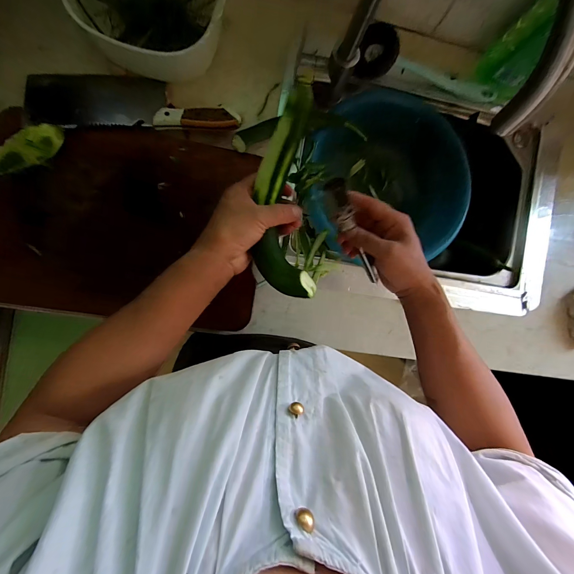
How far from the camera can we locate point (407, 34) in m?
0.517

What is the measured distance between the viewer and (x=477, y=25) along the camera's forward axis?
472mm

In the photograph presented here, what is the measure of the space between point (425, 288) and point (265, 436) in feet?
0.749

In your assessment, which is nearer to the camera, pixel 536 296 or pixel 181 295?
pixel 181 295

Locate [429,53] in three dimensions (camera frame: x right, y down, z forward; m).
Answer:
(0.268, -0.440, 0.529)

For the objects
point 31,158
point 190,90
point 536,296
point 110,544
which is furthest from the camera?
point 536,296

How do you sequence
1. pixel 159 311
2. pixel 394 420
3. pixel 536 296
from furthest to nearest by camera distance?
pixel 536 296
pixel 159 311
pixel 394 420

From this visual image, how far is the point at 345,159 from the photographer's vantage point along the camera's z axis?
24.34 inches

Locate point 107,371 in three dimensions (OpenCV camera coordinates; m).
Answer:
(-0.158, 0.075, 0.248)

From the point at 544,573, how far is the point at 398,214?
0.914ft

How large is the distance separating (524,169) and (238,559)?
730 millimetres

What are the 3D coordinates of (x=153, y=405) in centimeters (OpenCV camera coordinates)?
(-9.5, 8.4, 19.9)

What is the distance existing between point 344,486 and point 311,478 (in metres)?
0.020

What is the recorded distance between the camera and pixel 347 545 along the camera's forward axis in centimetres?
14.8

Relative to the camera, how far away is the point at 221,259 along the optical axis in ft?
0.870

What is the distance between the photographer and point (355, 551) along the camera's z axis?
145mm

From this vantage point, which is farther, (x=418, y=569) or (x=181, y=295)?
(x=181, y=295)

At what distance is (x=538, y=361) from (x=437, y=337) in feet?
1.381

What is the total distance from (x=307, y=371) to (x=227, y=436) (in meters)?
0.087

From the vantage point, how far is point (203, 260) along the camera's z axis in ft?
0.853

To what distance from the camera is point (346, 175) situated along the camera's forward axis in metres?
0.620

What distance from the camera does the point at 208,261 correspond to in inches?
10.24
